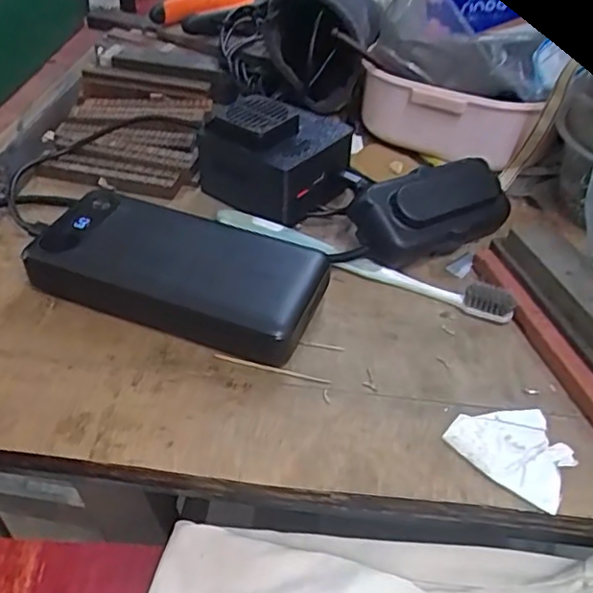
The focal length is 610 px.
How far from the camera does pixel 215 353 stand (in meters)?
0.314

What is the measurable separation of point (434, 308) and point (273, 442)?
0.125 metres

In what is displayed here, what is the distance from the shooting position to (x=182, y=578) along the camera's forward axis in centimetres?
26.1

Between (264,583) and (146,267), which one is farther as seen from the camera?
(146,267)

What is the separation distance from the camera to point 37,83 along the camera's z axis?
60.9 cm

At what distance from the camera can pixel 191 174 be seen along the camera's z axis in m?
0.418

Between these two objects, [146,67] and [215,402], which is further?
[146,67]

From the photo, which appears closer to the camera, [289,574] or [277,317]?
[289,574]

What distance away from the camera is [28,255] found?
33.1 cm

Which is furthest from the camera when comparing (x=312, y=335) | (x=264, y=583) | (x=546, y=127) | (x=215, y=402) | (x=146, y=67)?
(x=146, y=67)

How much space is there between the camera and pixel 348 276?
0.360 metres

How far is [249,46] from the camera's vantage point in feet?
1.738

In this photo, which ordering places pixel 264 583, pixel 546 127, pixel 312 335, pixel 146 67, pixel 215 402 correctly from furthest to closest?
pixel 146 67
pixel 546 127
pixel 312 335
pixel 215 402
pixel 264 583

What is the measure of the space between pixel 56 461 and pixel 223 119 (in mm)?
221

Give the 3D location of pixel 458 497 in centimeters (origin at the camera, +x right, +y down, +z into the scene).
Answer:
(6.9, 8.6, 26.2)

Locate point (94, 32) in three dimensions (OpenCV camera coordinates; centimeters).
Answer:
(-20.0, -26.2, 60.8)

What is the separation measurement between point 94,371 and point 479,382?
191mm

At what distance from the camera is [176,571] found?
0.861 feet

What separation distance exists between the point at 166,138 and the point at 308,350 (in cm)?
22.0

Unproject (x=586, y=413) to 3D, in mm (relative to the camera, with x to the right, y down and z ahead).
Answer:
(138, 55, 292)

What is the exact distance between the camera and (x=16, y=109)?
0.564 m

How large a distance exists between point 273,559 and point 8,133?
44.9cm

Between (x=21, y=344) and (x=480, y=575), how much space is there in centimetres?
24.5
